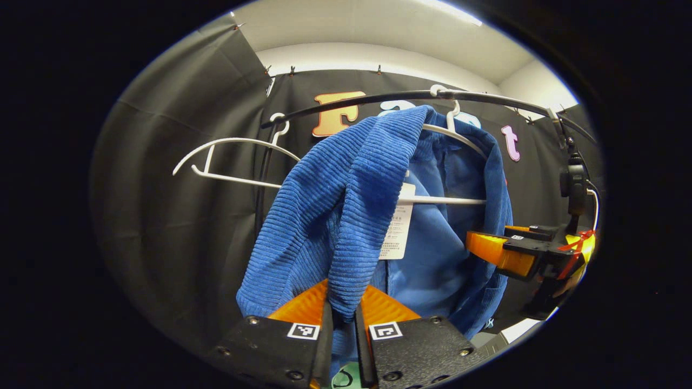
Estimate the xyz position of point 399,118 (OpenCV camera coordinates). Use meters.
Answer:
(0.044, -0.072, 0.122)

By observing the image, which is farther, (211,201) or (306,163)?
(211,201)

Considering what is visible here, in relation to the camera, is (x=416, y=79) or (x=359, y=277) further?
(x=416, y=79)

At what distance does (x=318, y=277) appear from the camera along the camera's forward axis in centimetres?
12.0

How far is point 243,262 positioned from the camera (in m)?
0.699

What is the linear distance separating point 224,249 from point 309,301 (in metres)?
0.742

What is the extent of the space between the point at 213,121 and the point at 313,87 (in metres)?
0.606

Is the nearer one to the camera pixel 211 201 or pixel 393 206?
pixel 393 206

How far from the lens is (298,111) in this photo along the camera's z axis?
309mm

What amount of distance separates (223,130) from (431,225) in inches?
31.85

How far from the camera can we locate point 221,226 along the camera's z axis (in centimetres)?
59.1

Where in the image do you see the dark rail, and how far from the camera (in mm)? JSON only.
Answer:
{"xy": [367, 100], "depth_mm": 240}

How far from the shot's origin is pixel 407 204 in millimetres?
172

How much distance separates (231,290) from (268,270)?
82.4cm

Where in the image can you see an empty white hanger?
(227, 156)

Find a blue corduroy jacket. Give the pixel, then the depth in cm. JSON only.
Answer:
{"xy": [367, 178], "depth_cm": 10.3}

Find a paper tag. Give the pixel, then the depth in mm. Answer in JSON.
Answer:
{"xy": [397, 227], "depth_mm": 176}

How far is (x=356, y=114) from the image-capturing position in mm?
740

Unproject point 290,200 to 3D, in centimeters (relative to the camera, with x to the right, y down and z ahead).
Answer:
(-3.7, 0.2, 11.2)

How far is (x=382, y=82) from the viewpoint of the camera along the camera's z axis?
0.761 metres

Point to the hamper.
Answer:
(346, 376)

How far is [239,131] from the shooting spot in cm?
65.5
